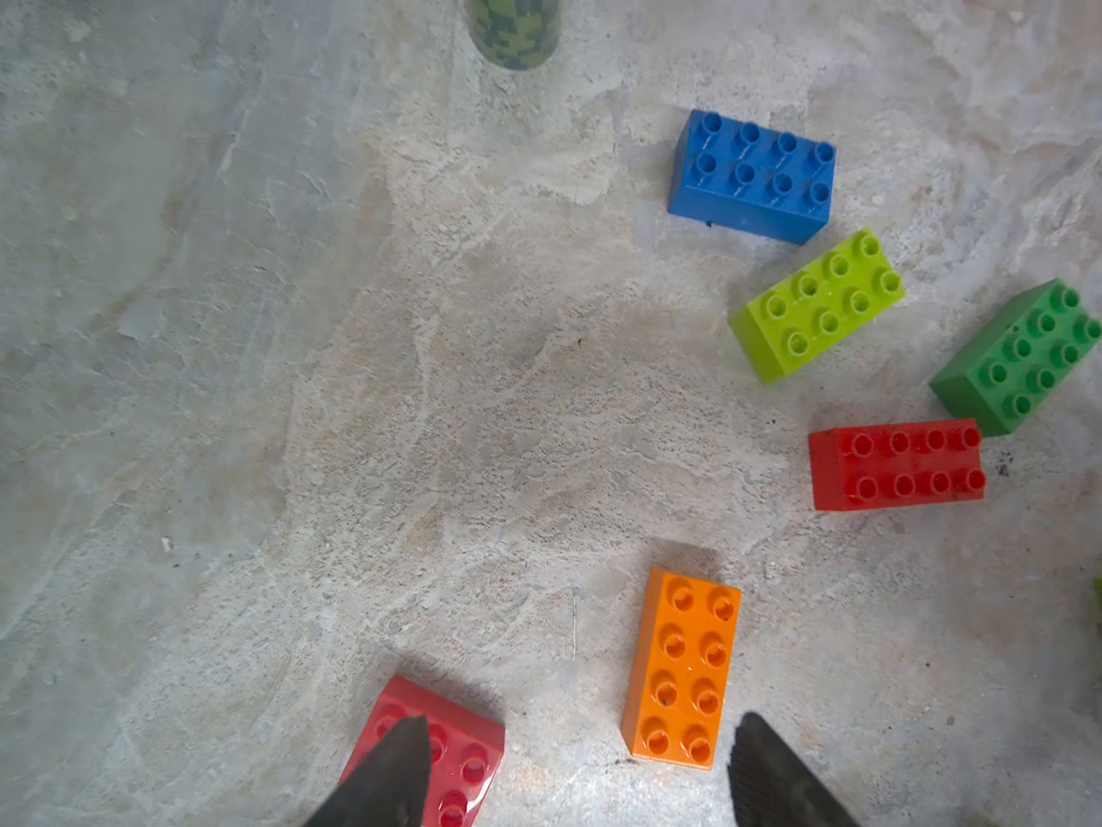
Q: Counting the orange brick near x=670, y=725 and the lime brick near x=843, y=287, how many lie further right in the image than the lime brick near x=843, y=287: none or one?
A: None.
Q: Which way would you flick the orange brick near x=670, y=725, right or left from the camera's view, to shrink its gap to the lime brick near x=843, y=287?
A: Right.
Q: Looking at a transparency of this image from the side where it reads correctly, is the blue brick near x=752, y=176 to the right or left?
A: Right.
